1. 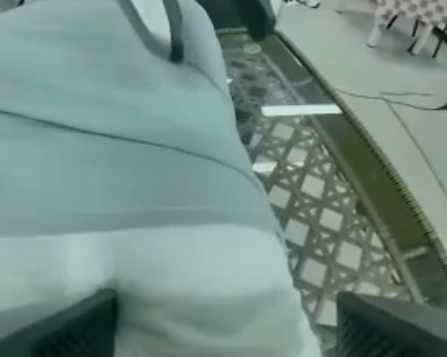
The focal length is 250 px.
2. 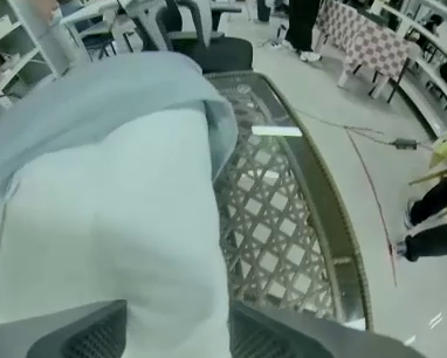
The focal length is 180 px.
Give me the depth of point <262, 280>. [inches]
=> 8.7
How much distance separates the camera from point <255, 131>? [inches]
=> 14.3
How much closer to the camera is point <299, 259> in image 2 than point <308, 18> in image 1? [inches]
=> 68.8
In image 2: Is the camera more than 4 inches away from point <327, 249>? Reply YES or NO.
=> YES
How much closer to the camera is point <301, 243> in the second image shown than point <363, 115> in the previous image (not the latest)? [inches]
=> 41.4
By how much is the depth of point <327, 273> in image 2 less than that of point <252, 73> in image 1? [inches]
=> 5.8
